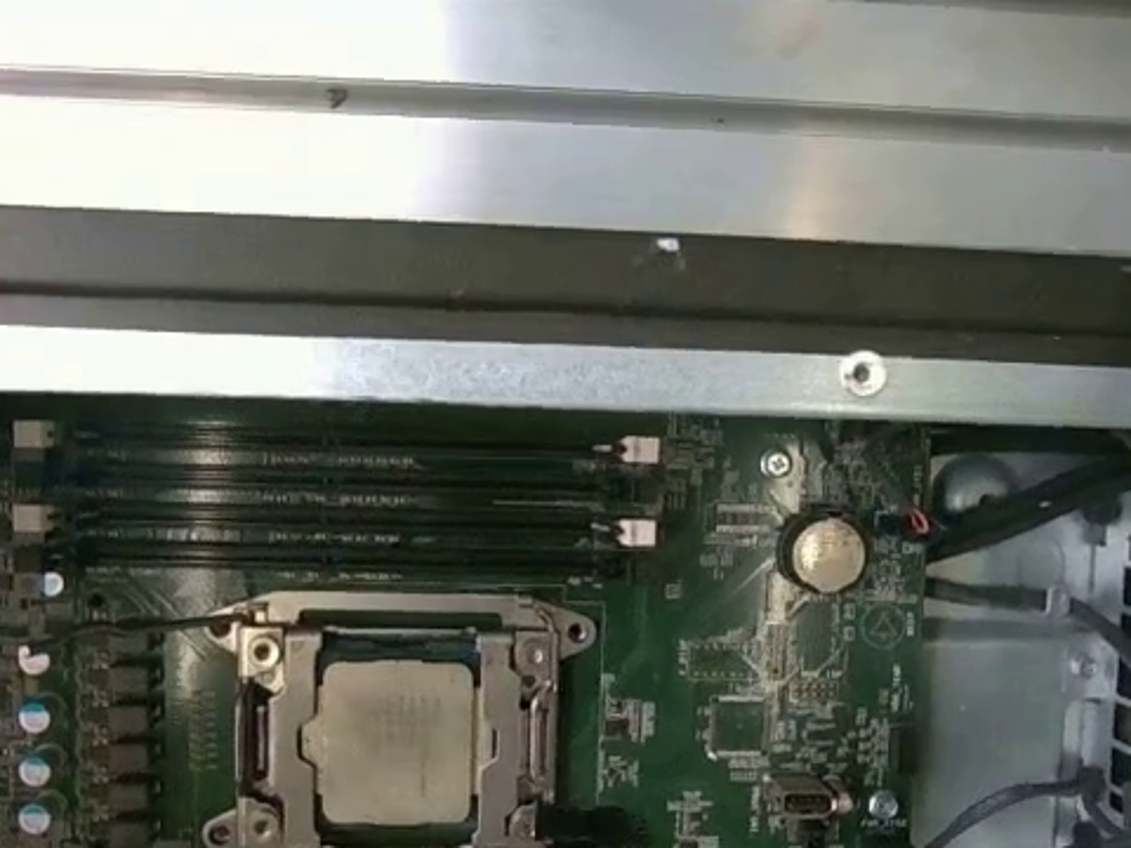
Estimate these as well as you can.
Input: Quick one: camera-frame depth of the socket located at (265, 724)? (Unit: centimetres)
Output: 24.5
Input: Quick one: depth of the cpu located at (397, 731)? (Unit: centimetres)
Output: 24.5
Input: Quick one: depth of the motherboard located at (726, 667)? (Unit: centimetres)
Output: 25.8
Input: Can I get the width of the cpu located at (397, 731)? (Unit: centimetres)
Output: 4.5
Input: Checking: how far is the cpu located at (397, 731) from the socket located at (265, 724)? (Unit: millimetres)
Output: 35
